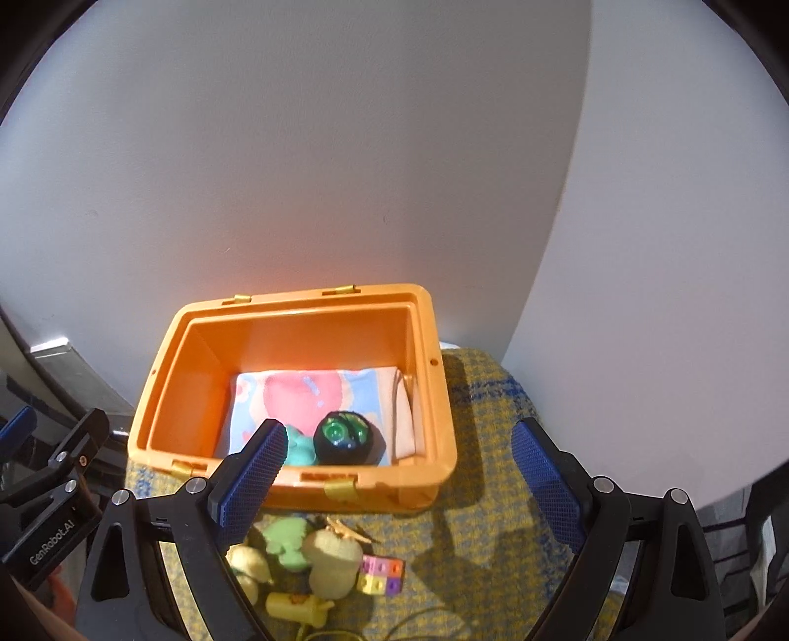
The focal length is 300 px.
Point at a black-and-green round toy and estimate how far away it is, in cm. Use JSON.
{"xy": [344, 436], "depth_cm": 31.2}
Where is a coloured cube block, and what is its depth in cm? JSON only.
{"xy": [382, 574], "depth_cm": 24.5}
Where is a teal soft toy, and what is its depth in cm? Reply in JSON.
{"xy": [298, 449], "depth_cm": 31.5}
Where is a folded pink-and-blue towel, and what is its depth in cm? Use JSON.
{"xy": [306, 394], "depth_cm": 40.0}
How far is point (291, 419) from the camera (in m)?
0.380
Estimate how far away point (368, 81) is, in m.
0.219
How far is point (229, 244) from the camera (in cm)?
35.5
